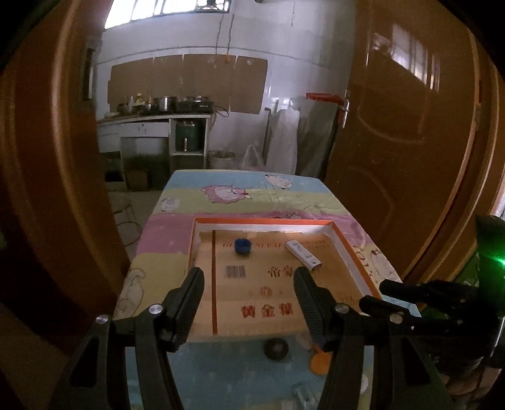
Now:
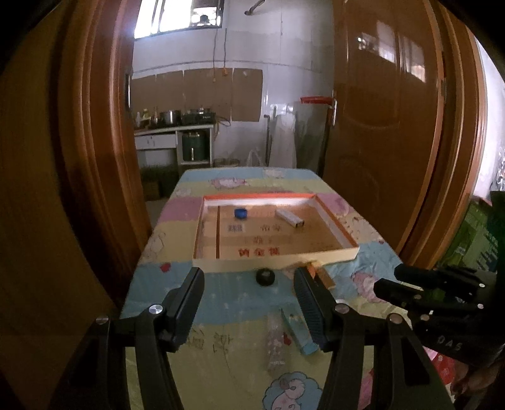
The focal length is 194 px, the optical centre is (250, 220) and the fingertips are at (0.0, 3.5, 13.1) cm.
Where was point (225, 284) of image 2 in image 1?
[226, 359]
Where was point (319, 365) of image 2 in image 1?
out of view
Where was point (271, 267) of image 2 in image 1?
[284, 335]
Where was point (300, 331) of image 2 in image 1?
out of view
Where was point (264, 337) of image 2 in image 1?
out of view
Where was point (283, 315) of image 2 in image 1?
[298, 401]
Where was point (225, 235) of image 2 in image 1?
[223, 283]
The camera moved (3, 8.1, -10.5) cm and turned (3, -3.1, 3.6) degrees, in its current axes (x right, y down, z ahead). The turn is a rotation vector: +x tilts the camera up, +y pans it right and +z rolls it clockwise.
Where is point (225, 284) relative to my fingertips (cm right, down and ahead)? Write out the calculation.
Match in image 1: (226, 359)
Lens distortion: too large to triangulate
Depth ≈ 28.7 cm
Right of the camera ≈ -3.9 cm
Down from the camera ≈ 9.9 cm
From the fingertips = (right, down, depth) − fingertips = (-3.9, 9.9, 28.7) − (0.0, 3.5, 13.1) = (-3.9, 6.4, 15.6) cm
Between the fingers? no
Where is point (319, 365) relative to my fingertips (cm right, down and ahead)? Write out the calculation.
Match in image 1: out of view, so can't triangulate
Depth ≈ 17.6 cm
Right of the camera ≈ 8.4 cm
Down from the camera ≈ 17.6 cm
From the fingertips = (right, down, depth) − fingertips = (8.4, 17.6, 17.6) − (0.0, 3.5, 13.1) = (8.4, 14.1, 4.5) cm
Between the fingers? no
